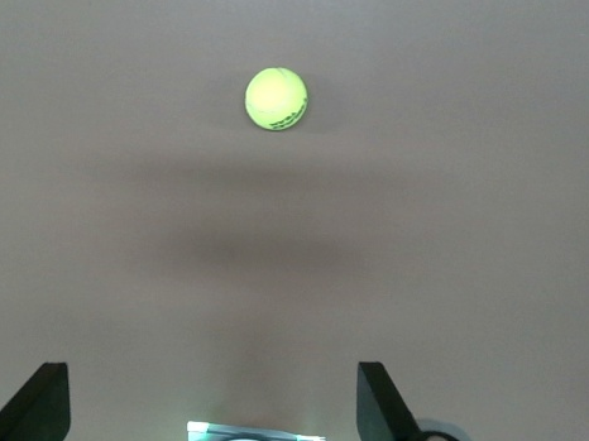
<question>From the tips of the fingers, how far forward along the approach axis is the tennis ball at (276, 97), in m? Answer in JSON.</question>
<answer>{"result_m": 0.352}</answer>
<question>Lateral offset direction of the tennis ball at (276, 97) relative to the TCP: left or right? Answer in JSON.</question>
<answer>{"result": "right"}</answer>
